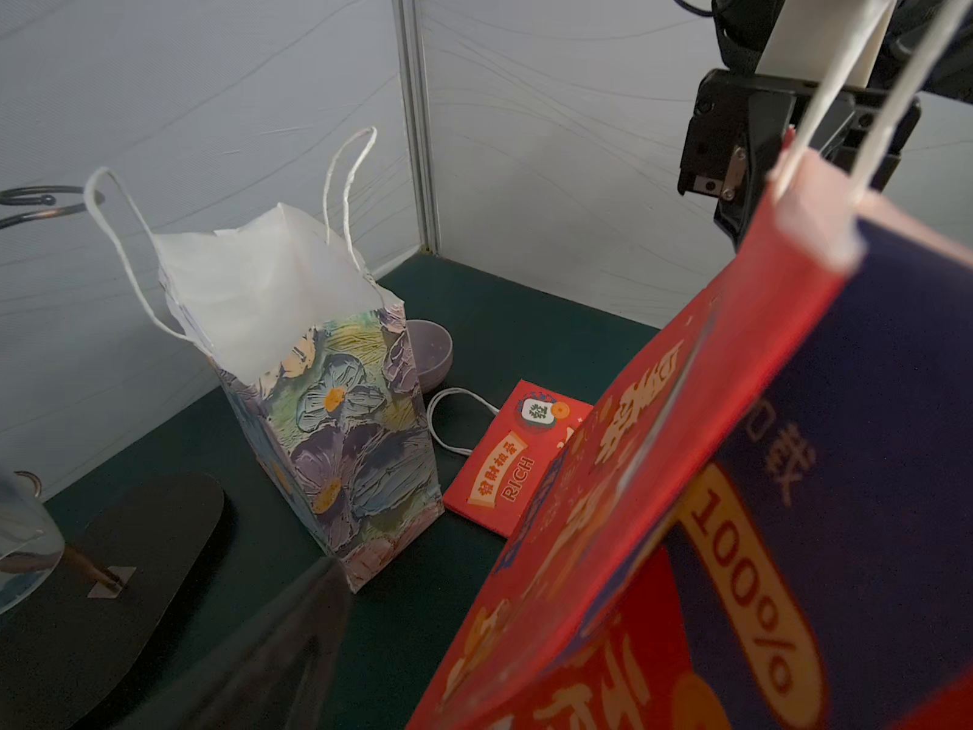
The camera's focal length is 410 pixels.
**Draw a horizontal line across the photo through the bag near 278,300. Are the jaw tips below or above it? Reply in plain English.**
In the photo, the jaw tips are below the bag near 278,300.

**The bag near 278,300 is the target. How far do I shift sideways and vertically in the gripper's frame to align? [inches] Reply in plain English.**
The alignment correction needed for the bag near 278,300 in gripper coordinates is 10.0 in to the left and 1.8 in down.

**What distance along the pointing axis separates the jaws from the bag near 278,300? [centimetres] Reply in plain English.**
Only counting the approach direction, the bag near 278,300 is forward of the fingertip plane by 30.7 cm.

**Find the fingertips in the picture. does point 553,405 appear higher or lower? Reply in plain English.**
In the picture, point 553,405 appears higher than the fingertips.

